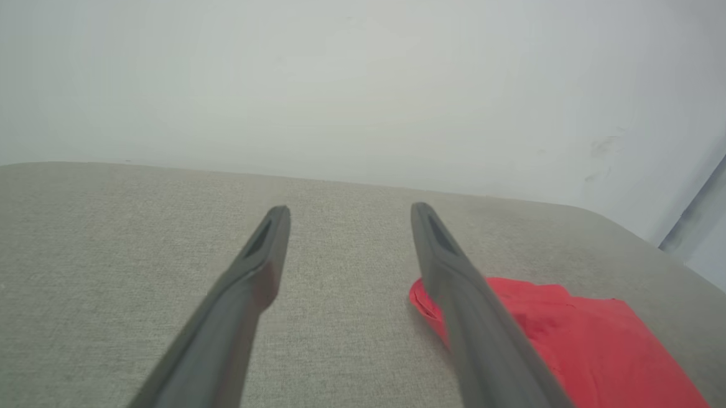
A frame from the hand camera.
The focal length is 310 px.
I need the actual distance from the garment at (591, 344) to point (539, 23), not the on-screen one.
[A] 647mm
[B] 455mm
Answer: A
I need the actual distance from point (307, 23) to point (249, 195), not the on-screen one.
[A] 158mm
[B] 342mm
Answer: B
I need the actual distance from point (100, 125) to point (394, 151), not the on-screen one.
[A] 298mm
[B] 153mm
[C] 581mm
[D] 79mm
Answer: C
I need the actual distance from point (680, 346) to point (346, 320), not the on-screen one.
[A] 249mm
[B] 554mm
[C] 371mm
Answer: C
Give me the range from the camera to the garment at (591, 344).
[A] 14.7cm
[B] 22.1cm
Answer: B
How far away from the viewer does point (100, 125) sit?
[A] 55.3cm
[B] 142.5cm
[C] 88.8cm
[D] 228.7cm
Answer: A
